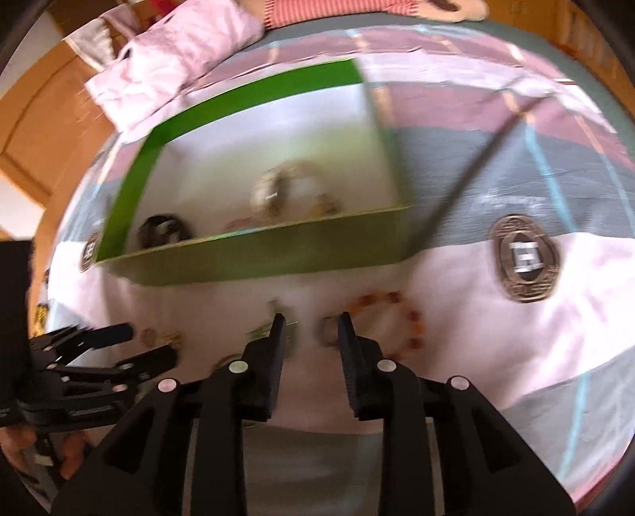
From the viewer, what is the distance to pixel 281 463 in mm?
134

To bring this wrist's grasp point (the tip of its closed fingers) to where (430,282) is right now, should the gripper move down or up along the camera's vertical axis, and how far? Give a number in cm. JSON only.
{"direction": "up", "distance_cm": 1.9}

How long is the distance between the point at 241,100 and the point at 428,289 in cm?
27.7

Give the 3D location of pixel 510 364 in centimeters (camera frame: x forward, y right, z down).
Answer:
(12.0, 14.2, 7.6)

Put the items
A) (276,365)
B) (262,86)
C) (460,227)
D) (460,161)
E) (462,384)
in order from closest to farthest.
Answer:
(462,384) < (276,365) < (460,227) < (460,161) < (262,86)

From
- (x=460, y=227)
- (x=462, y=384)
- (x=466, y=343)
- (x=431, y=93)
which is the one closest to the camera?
(x=462, y=384)

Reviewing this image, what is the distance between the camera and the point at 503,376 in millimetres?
119

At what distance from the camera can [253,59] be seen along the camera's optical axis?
44.2 cm

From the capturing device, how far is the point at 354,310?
170mm

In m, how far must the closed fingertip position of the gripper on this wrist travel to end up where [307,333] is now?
0.047

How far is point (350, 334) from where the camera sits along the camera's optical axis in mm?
99

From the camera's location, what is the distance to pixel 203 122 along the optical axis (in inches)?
10.10

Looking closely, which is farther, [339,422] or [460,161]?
[460,161]

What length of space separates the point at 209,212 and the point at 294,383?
0.623ft

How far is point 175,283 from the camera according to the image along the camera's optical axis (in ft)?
0.698

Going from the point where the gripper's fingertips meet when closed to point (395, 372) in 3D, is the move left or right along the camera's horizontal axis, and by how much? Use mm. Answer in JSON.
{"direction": "right", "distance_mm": 26}

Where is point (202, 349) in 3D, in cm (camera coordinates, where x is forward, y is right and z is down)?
(18.6, -9.6, 7.9)

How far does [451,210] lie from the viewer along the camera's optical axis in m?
0.168

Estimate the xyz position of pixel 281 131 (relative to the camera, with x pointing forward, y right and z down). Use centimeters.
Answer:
(26.9, -3.9, -15.6)

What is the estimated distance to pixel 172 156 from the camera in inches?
11.53

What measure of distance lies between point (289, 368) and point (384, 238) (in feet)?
0.367

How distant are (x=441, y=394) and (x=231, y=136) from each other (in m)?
0.339

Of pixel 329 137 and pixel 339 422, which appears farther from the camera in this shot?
pixel 329 137

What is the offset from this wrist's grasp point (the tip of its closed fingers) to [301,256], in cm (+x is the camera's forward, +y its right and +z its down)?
(3.1, -0.9, -3.8)

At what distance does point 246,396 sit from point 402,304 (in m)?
0.129

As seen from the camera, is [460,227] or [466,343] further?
[460,227]

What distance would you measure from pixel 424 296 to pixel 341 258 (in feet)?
0.217
